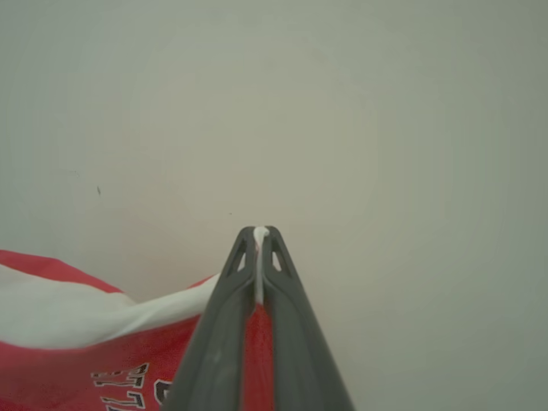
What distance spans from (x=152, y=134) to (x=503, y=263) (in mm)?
347

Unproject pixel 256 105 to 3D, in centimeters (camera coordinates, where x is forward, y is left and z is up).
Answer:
(25.7, 1.7, 9.2)

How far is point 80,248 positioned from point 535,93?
0.485 metres

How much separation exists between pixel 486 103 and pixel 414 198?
3.56 inches

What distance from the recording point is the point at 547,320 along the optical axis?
0.235 m

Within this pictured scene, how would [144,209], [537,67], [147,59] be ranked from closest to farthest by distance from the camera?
[537,67] → [147,59] → [144,209]

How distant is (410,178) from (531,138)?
0.092m

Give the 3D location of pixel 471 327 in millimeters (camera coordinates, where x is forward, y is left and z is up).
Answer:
(252, -179, -110)

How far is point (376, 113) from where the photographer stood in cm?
23.5

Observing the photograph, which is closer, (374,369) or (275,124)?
(275,124)

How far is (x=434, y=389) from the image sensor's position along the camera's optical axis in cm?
27.4

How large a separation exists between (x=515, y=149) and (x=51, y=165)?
0.514 m

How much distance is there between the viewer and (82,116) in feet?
1.011

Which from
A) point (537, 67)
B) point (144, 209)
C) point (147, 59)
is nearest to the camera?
point (537, 67)

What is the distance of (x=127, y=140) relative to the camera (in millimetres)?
296

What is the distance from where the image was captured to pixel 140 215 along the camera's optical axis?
0.328m

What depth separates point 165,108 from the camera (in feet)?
0.913

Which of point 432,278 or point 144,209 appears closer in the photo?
point 432,278

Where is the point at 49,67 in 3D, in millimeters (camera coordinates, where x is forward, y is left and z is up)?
(319, 271, 167)

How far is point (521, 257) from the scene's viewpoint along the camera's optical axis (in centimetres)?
23.0

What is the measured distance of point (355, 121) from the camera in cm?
24.0

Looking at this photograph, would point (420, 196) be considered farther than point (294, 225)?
No

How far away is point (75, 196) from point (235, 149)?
0.257 metres
